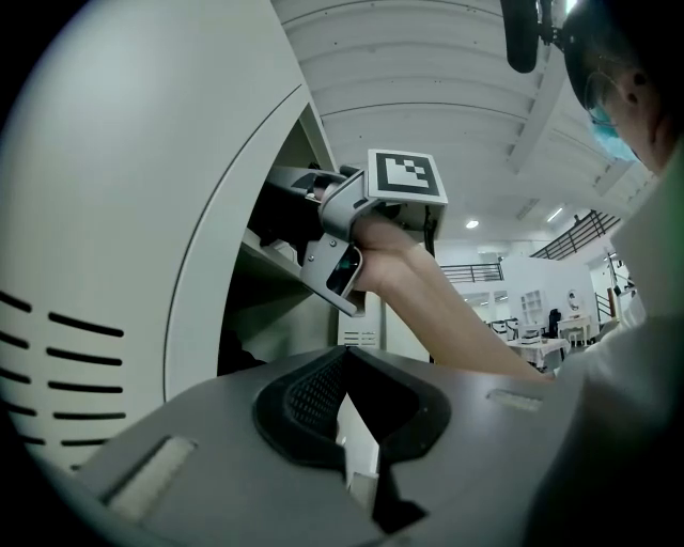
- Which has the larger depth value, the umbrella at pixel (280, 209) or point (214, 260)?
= umbrella at pixel (280, 209)
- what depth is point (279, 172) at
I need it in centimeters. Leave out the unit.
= 14.7
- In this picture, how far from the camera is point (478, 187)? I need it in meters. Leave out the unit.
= 1.389
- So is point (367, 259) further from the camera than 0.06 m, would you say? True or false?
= True
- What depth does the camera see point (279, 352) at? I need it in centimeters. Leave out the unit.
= 32.3
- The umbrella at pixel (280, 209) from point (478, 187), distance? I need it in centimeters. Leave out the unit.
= 218.7
